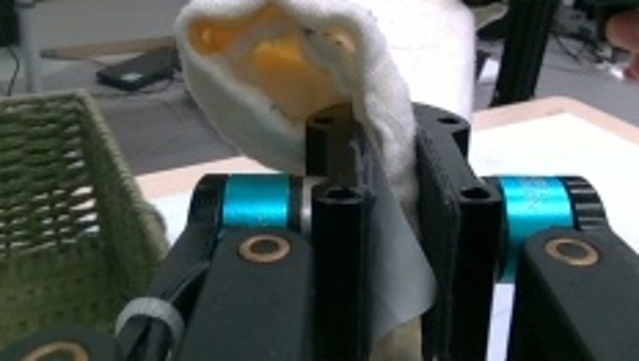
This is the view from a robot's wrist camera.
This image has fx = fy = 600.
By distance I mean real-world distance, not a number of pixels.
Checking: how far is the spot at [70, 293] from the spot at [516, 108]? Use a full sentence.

The estimated distance from the spot at [516, 108] to the spot at [70, 293] is 61.0 cm.

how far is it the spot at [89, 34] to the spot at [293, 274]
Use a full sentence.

The vector from the spot at [89, 34] to the spot at [293, 274] has a length of 199.5 cm.

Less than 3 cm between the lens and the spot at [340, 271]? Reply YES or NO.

NO

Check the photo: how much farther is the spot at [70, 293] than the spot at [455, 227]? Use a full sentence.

Depth-wise, the spot at [70, 293] exceeds the spot at [455, 227] by 31.4 cm.

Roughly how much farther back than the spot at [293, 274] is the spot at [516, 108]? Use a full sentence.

The extra depth of the spot at [516, 108] over the spot at [293, 274] is 72.9 cm.

